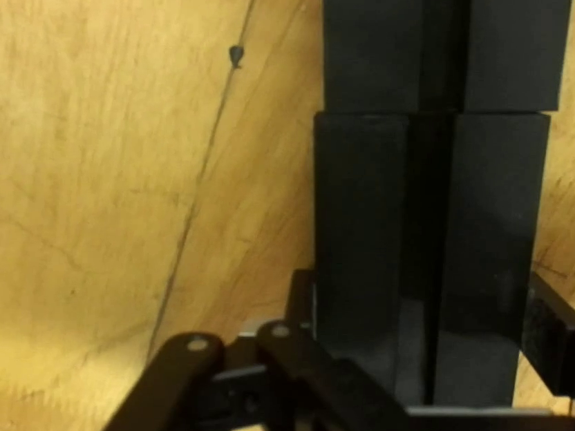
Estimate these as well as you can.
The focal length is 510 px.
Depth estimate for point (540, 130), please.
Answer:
126 mm.
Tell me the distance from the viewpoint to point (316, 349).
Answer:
110 mm.
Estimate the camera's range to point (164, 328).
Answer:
177 mm.
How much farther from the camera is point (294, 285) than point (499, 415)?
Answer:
53 mm.
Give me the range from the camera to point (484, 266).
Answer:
138 mm.
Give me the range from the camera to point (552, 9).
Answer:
118 mm.
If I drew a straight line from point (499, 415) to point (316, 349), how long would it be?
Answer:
39 mm.
